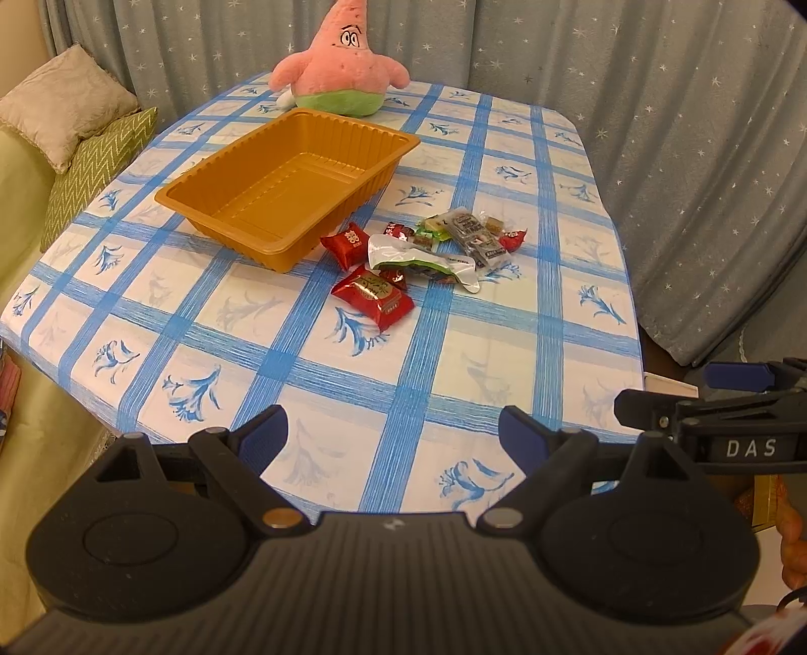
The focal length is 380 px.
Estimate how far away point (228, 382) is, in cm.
30.1
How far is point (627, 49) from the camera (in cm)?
59.4
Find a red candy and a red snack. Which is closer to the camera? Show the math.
Red candy: pixel (511, 242), depth ≈ 40.3 cm
Red snack: pixel (362, 289), depth ≈ 33.3 cm
Compare the depths: 33.3 < 40.3
Answer: red snack
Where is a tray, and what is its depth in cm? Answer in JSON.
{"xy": [276, 189], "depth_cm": 47.0}
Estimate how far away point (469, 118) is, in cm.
64.5
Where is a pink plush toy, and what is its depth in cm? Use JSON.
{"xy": [337, 76], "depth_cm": 50.7}
